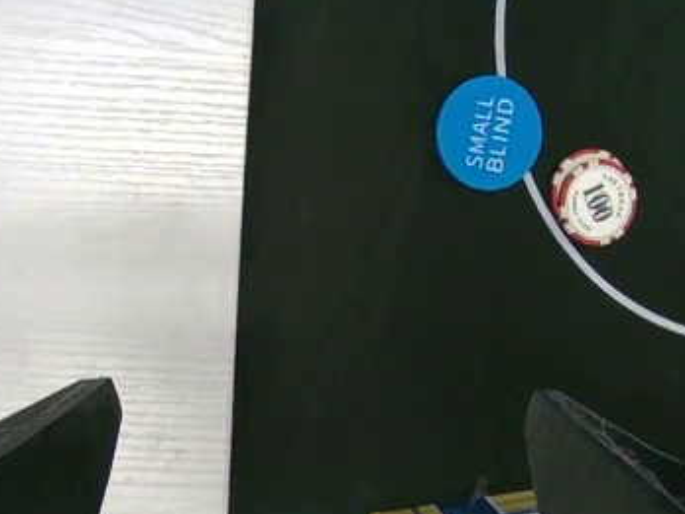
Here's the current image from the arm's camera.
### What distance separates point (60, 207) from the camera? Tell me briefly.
Depth: 12.4 inches.

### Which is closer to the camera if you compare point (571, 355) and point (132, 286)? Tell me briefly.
Point (132, 286), I think.

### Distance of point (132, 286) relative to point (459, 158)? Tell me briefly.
~6.0 inches

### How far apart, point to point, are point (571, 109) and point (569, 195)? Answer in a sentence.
They're about 1.6 inches apart.

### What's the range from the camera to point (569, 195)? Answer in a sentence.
It's roughly 14.2 inches from the lens.

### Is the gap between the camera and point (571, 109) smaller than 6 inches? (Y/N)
N

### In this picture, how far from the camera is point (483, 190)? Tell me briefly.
Roughly 14.0 inches from the viewpoint.

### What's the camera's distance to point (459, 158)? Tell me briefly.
Maybe 13.7 inches.

